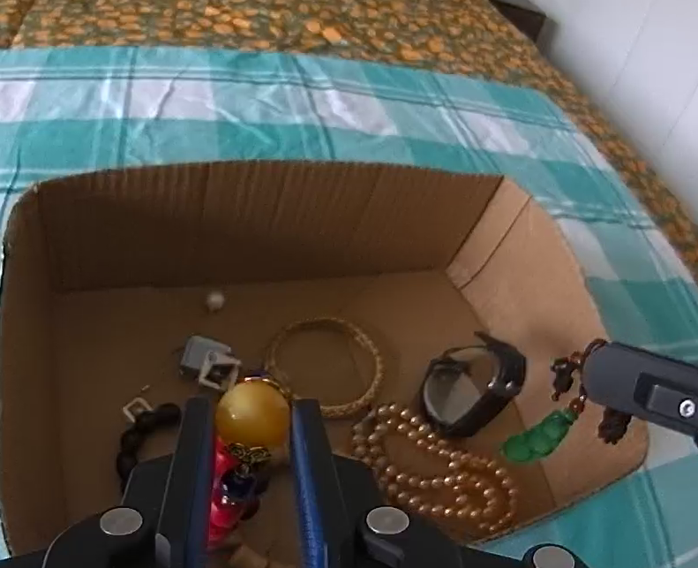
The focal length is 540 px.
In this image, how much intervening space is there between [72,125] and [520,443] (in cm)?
40.3

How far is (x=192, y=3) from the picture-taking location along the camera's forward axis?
1.28m

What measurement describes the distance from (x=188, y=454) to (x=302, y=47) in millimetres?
1287

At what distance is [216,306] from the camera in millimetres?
314

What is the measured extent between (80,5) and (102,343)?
1.27 meters

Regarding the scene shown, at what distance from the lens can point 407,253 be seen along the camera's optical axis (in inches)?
14.54

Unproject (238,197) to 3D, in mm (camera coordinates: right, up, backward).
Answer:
(-57, 46, -280)

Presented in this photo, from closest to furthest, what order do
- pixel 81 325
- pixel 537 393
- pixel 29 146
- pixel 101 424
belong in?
pixel 101 424, pixel 81 325, pixel 537 393, pixel 29 146

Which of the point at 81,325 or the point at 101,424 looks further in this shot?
the point at 81,325

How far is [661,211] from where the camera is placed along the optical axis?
3.964 ft

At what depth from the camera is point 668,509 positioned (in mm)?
322

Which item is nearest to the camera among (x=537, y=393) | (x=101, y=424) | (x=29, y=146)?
(x=101, y=424)

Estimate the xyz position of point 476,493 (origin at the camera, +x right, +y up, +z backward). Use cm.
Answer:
(7.4, -11.4, -28.3)

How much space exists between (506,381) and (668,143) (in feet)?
7.14

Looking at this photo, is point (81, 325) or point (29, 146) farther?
point (29, 146)

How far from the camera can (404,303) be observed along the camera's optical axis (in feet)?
1.20

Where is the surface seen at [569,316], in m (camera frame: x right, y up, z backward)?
(0.133, -0.019, -0.308)

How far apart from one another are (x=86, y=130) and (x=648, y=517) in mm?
520

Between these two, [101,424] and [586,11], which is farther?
[586,11]

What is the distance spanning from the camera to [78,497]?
0.22 meters

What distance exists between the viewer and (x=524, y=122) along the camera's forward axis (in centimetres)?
62.5

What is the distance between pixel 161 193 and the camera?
0.847ft

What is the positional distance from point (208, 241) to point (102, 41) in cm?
100.6
